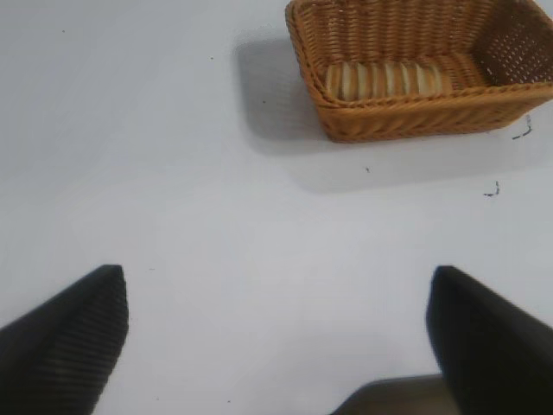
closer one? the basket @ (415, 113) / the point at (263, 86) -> basket @ (415, 113)
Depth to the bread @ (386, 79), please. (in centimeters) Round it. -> 48
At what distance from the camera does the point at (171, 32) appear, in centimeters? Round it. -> 54
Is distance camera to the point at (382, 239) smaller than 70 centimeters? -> Yes.
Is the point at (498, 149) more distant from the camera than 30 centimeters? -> Yes.
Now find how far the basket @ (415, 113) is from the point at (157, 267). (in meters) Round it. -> 0.25
